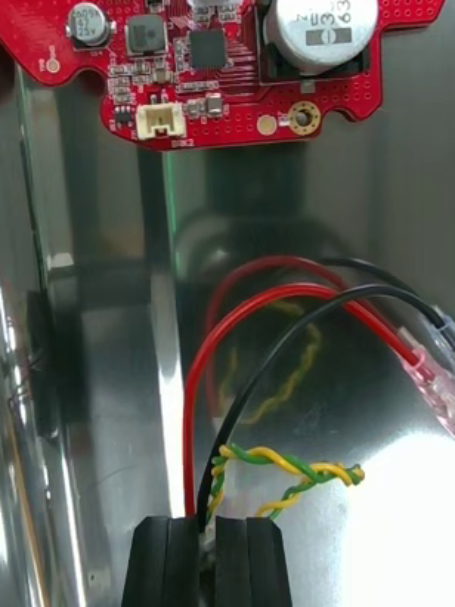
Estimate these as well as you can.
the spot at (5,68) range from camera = 0.107 m.
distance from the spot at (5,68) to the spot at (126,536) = 0.104 m.
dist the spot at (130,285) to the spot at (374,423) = 0.059 m.
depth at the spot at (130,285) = 0.121 m.
